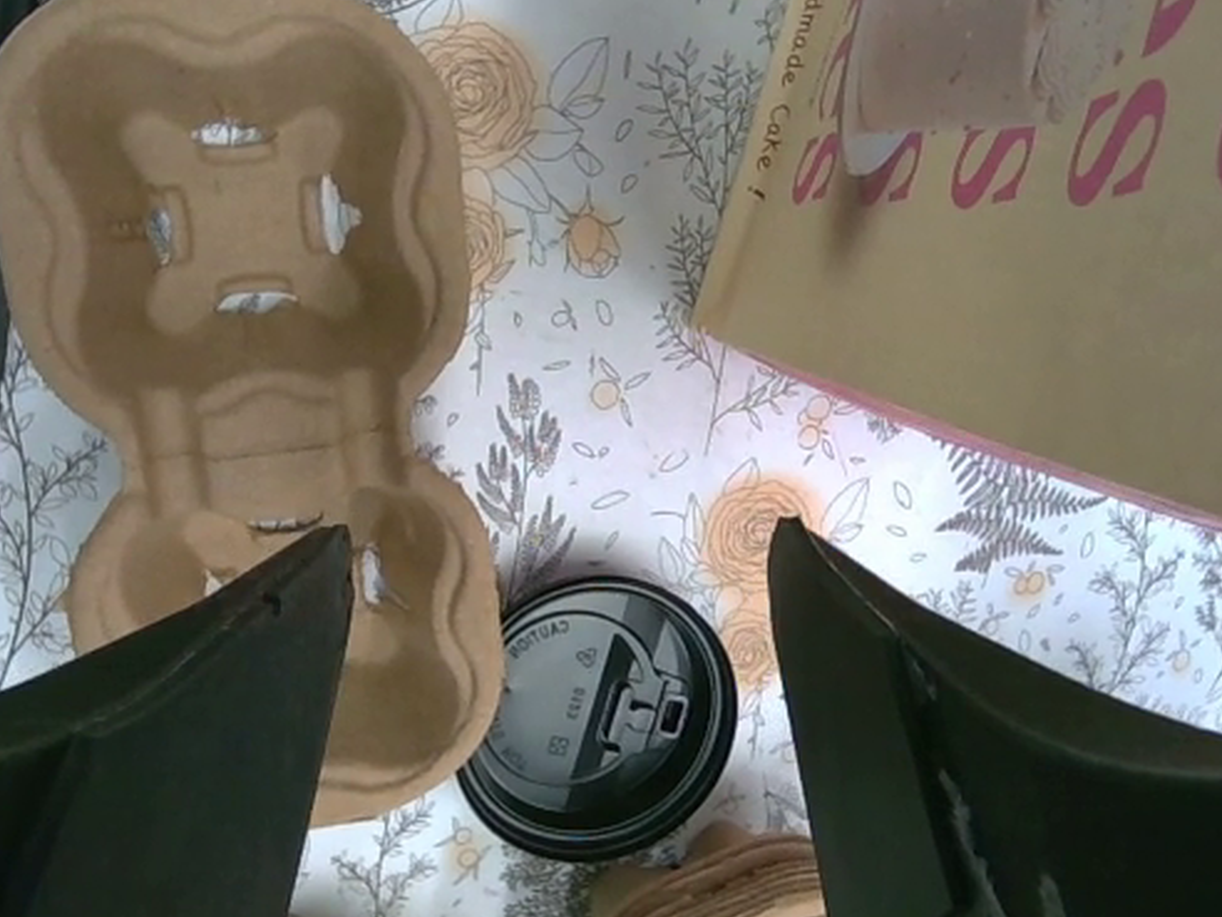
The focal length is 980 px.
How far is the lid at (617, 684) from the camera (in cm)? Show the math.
True size ≈ 9.0 cm
Edge pixels: (566, 857), (646, 586)
Size in pixels = √((646 − 566)² + (857 − 586)²) = 283 px
Depth = focal length × true size ÷ size in pixels = 980 × 9.0 ÷ 283 = 31.2 cm
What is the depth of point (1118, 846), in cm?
5.6
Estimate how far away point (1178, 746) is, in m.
0.070
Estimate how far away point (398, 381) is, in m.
0.247
